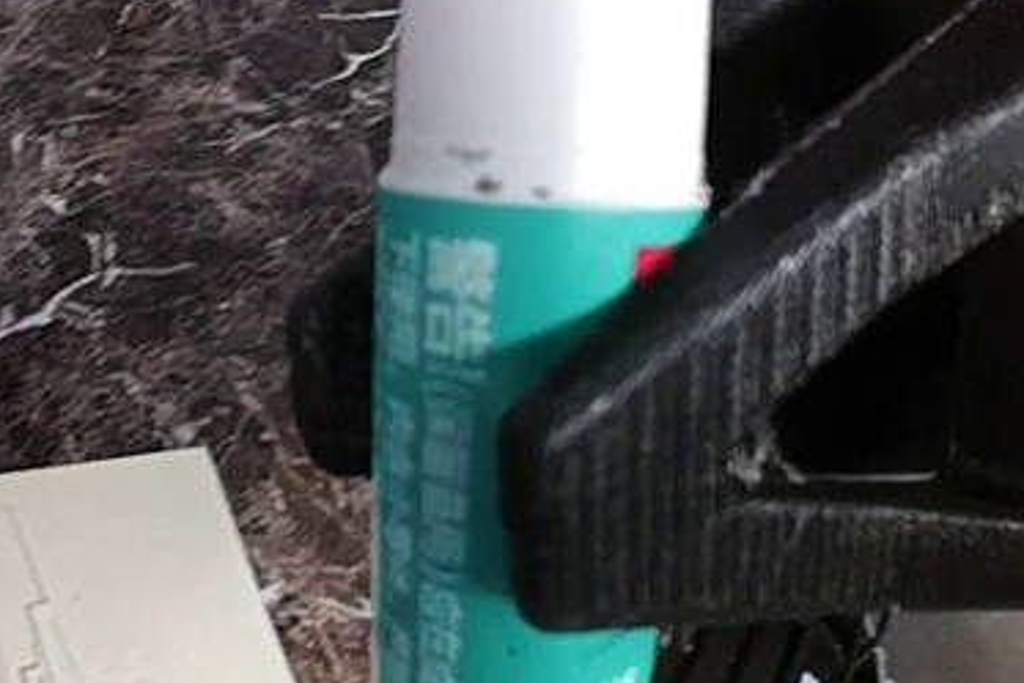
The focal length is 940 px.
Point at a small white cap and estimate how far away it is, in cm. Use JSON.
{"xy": [553, 34], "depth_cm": 5.3}
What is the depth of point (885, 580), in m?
0.067
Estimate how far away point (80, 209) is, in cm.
43.8
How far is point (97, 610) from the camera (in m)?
0.328
